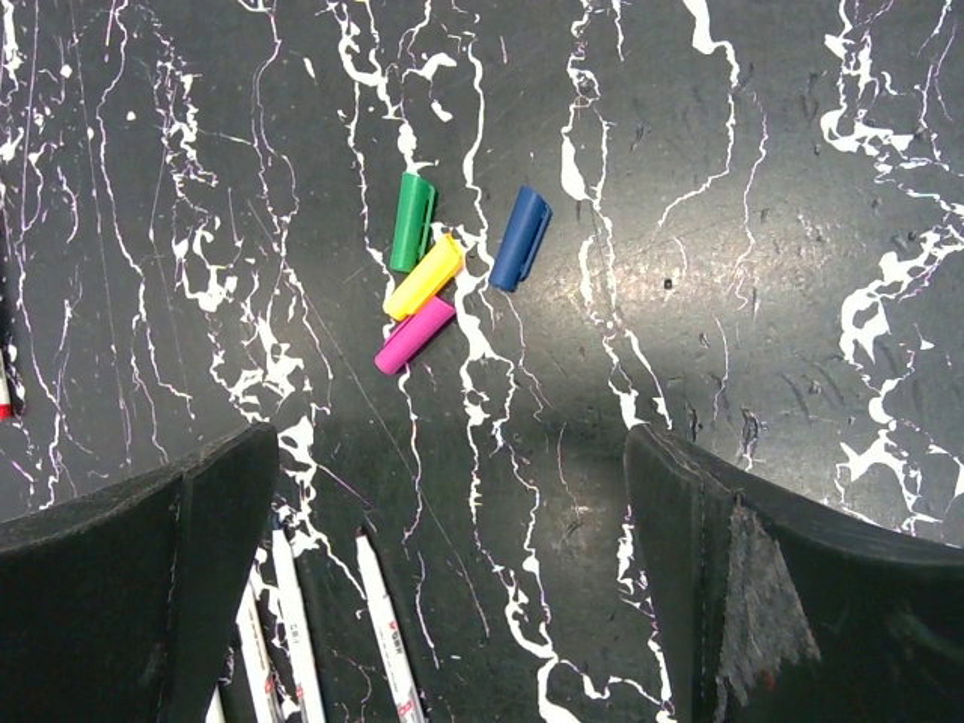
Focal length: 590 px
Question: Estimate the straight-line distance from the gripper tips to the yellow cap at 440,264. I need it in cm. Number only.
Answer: 11.8

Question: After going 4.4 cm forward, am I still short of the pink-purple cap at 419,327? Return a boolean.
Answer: True

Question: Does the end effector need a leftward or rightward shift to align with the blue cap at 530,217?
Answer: right

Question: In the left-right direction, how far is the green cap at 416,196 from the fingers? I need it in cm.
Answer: left by 1.8

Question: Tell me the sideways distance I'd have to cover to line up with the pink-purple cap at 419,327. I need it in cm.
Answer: left by 1.7

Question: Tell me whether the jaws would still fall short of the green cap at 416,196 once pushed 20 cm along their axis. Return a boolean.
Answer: False

